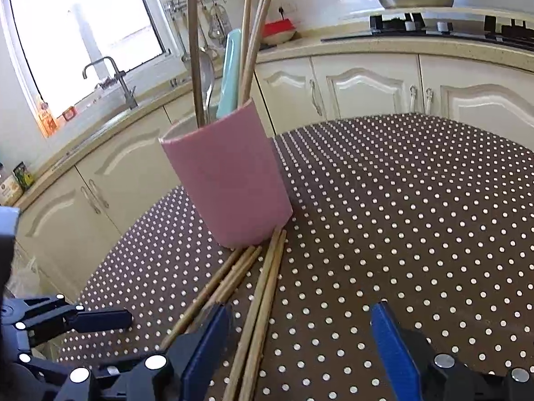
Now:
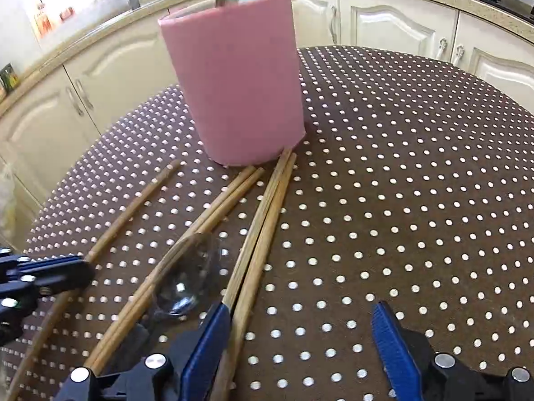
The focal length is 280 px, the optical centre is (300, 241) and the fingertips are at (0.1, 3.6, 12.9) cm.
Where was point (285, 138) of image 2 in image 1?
[276, 219]
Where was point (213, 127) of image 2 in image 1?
[215, 219]
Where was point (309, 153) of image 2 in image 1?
[297, 227]
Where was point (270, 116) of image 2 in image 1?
[257, 204]
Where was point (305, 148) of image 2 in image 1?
[293, 224]
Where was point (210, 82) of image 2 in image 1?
[205, 189]
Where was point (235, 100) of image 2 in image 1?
[228, 200]
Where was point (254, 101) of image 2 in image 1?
[242, 198]
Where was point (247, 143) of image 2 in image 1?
[245, 228]
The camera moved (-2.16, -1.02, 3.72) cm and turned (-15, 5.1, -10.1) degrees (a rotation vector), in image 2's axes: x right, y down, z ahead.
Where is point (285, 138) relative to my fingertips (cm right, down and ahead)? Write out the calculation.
In image 1: (276, 219)
Lens distortion: small
With the camera's turn undone = (276, 219) rotated by (15, -5.1, 10.1) degrees = (260, 135)
Shift in x = 260 - 285 = -25 px
Pixels from centre = 260 - 300 = -40 px
Depth = (focal length × move right - pixels from centre × move ahead) / shift = (280 × (-2.16) - (-40) × 3.72) / (-25) = (-604.8 - (-148.8)) / (-25) = -456 / (-25) = 18.2 cm
Right of the camera ≈ -1.0 cm
Down from the camera ≈ -7.0 cm
From the fingertips = (right, down, depth) - fingertips = (-1.0, -7.0, 18.2) - (0.1, 3.6, 12.9) = (-1.1, -10.6, 5.3) cm
Would closing now pinch that exact spot? no
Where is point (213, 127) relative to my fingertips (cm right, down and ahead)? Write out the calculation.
In image 1: (215, 219)
Lens distortion: too large to triangulate
Estimated depth ≈ 16.1 cm
Right of the camera ≈ -5.5 cm
Down from the camera ≈ -7.2 cm
From the fingertips = (right, down, depth) - fingertips = (-5.5, -7.2, 16.1) - (0.1, 3.6, 12.9) = (-5.6, -10.8, 3.2) cm
Would closing now pinch that exact spot? no
